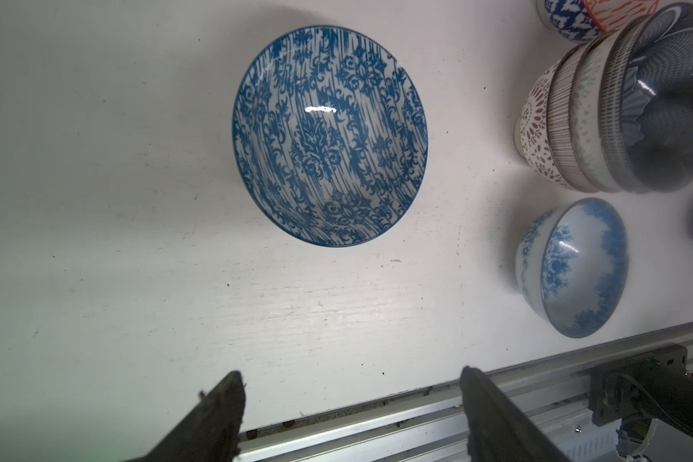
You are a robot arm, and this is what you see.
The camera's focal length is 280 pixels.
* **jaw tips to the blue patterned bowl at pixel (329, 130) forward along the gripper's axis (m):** 0.15
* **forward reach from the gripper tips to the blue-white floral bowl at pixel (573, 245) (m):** 0.19
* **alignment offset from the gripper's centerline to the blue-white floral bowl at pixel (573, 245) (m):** right by 0.23, down by 0.06
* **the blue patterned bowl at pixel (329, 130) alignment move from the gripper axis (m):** left by 0.02, up by 0.05
